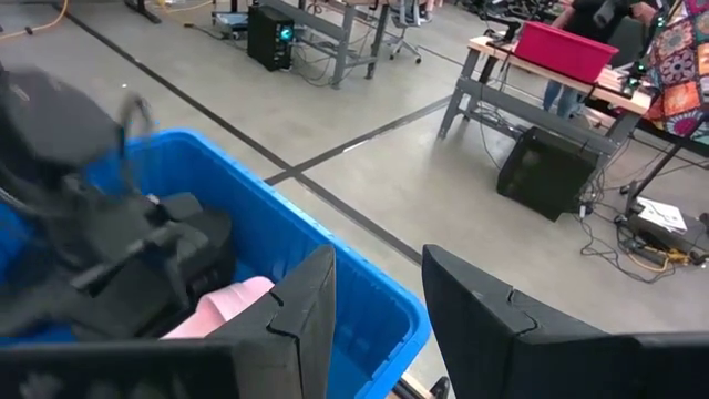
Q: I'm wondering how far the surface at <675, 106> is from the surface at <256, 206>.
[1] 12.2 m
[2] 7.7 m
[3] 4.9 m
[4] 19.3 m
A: 3
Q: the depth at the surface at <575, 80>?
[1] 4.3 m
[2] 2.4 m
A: 2
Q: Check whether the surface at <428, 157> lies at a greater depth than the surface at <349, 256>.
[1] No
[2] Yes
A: 2
